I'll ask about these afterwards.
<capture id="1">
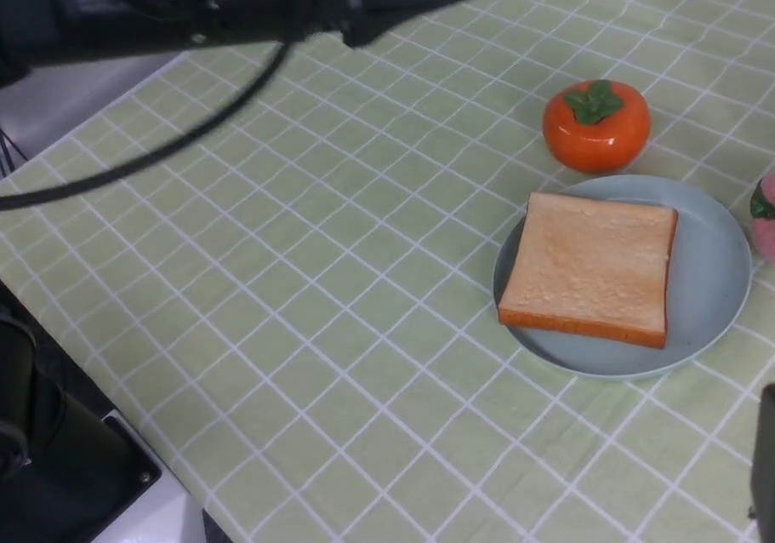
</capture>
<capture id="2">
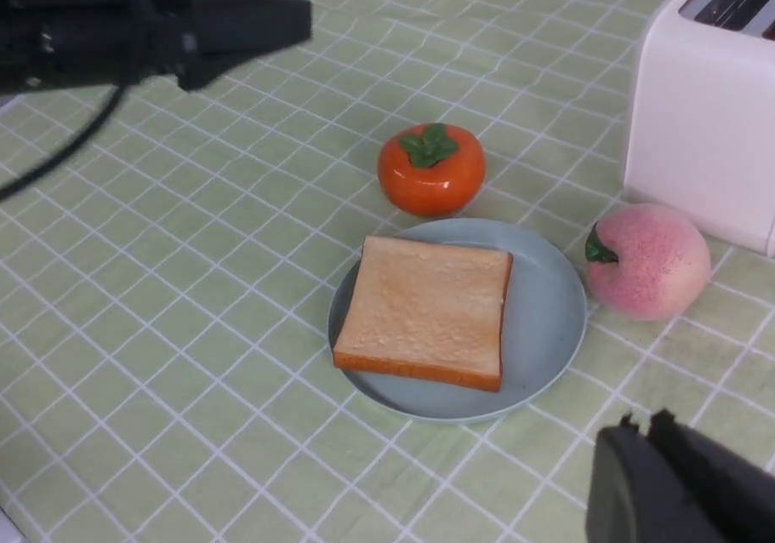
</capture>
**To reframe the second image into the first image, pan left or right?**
left

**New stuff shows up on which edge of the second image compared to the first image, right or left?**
right

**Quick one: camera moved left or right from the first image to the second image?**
right

